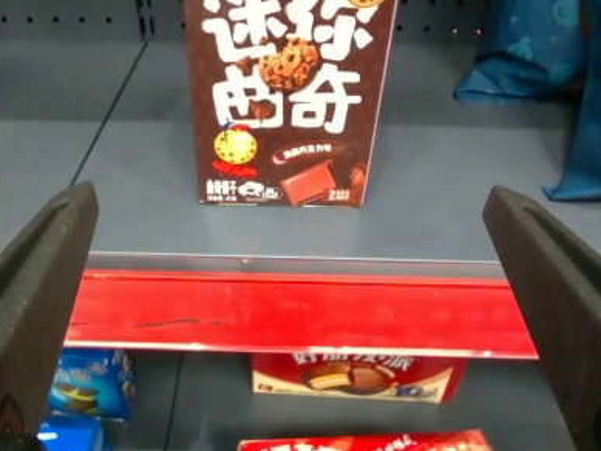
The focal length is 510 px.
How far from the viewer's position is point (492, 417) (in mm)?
646

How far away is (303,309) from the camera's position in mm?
254

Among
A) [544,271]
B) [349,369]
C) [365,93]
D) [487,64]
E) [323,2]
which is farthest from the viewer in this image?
[349,369]

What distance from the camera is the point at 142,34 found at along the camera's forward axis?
1.538ft

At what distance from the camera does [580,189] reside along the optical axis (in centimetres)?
29.9

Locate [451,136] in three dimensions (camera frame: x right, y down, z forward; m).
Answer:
(0.104, -0.062, 0.358)

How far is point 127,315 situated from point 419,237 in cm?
15.8

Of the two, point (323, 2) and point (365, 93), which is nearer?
point (323, 2)

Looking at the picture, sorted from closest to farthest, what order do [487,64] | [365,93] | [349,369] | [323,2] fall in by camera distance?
[323,2]
[365,93]
[487,64]
[349,369]

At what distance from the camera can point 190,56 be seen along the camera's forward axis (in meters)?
0.233

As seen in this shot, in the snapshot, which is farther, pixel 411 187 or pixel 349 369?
pixel 349 369

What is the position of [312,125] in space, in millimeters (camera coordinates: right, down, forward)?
(6, -53, 267)

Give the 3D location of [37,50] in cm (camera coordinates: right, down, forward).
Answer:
(-24.1, -16.1, 44.0)

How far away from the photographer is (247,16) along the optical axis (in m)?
0.224

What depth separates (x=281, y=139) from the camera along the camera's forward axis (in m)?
0.270

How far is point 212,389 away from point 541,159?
0.474 m

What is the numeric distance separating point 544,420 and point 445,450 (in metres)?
0.213

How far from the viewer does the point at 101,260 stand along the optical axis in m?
0.249

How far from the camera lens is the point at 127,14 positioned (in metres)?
0.453

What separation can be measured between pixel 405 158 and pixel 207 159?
13.5 centimetres

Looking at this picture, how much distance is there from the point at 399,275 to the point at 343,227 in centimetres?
4.2

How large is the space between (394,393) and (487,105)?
387 mm

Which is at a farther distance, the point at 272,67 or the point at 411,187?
the point at 411,187
